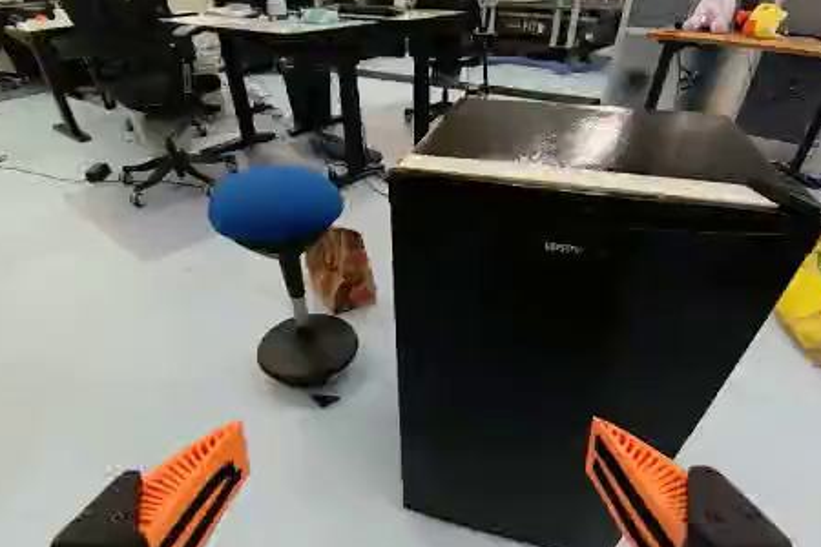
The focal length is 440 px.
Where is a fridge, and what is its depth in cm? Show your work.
Position in the image: (568, 318)
Edge pixels: (389, 197), (709, 407)
Span in pixels = √((709 − 389)² + (407 − 197)²) = 383 px
Real span ≈ 51.7 cm
Distance from the camera = focal length × real span ÷ span in pixels = 440 × 51.7 ÷ 383 = 59.4 cm
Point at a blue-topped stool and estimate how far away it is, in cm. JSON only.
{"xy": [274, 210], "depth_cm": 93.5}
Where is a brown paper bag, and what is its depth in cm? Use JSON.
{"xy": [342, 268], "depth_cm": 147.0}
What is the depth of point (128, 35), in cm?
173.6
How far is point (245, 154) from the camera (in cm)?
307.8
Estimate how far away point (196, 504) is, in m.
0.14
